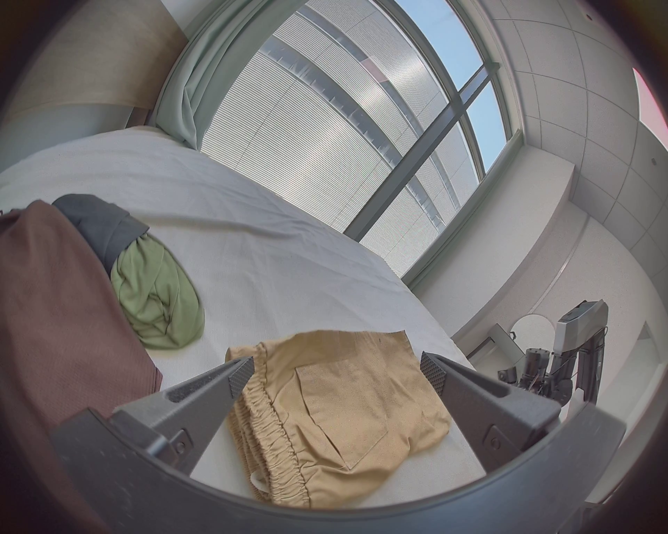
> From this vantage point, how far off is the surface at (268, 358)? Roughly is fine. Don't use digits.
Fifteen centimetres
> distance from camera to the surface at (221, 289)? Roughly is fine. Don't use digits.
Twenty-four centimetres
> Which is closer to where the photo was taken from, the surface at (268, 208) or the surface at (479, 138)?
The surface at (268, 208)
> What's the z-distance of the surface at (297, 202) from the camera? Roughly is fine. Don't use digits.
One hundred twenty-one centimetres
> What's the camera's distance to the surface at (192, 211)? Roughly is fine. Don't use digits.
Thirty-one centimetres
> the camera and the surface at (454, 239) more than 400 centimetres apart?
No
